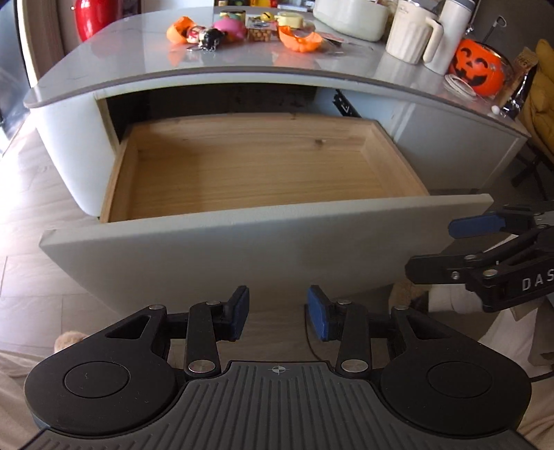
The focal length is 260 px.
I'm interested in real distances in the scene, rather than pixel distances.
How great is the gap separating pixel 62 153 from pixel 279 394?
379 millimetres

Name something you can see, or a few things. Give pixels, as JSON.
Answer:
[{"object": "drawer", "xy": [221, 249]}]

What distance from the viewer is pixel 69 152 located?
252 millimetres

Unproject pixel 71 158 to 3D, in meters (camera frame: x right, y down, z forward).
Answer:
(-0.279, -0.096, 0.262)

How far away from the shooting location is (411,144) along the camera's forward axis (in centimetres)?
38.3

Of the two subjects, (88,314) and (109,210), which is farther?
(88,314)

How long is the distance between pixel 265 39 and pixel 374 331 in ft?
1.23

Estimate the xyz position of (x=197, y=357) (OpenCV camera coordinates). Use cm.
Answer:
(-2.2, 3.6, 6.4)

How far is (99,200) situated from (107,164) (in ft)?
0.28

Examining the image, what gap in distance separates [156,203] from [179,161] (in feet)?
0.26

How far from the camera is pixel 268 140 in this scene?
1.250ft

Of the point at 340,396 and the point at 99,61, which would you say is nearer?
the point at 340,396

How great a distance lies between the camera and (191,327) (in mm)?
80

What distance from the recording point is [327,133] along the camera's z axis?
1.279 ft

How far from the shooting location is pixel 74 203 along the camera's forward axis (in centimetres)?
53.3

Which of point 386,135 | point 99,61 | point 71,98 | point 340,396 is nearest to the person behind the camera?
point 340,396

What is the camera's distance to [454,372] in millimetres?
49

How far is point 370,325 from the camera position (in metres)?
0.09
